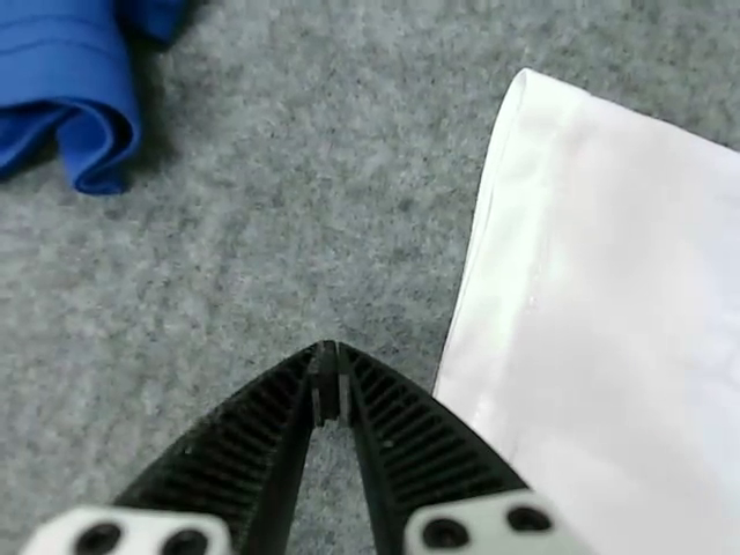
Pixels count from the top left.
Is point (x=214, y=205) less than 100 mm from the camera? No.
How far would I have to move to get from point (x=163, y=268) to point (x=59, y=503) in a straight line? 81 mm.
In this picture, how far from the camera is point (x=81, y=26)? 153 mm.
